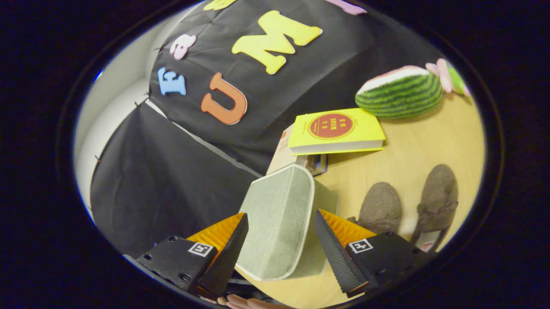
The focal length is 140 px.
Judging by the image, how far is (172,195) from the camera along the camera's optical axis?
0.812 metres

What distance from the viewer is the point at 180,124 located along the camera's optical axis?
1032mm

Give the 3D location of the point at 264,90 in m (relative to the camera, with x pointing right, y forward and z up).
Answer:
(-0.071, 0.603, 0.366)

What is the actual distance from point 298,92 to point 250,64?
0.285 m

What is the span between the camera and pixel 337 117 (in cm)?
40.2

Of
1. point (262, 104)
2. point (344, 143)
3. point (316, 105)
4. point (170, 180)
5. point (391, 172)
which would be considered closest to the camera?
point (391, 172)

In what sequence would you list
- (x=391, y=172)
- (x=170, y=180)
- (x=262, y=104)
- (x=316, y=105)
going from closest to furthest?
(x=391, y=172)
(x=316, y=105)
(x=262, y=104)
(x=170, y=180)

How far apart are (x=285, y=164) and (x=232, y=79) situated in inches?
22.51

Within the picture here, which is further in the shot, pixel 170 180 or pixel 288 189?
pixel 170 180

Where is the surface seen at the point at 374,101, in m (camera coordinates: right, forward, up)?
(0.262, 0.280, 0.170)

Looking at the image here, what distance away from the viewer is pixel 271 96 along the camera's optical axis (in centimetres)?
62.0

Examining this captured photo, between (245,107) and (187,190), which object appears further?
(187,190)

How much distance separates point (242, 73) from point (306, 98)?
0.351 meters

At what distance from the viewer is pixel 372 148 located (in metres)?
0.314

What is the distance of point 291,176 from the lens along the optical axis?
0.263 m

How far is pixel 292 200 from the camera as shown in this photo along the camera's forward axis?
230 millimetres

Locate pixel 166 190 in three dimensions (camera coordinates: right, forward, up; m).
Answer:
(-0.910, 0.801, -0.318)

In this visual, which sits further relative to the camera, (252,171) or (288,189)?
(252,171)

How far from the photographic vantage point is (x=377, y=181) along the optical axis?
265mm

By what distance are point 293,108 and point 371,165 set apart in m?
0.478

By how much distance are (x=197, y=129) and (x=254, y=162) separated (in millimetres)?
585

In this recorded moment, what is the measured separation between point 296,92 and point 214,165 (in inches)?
34.71

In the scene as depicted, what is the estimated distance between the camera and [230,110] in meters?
0.760
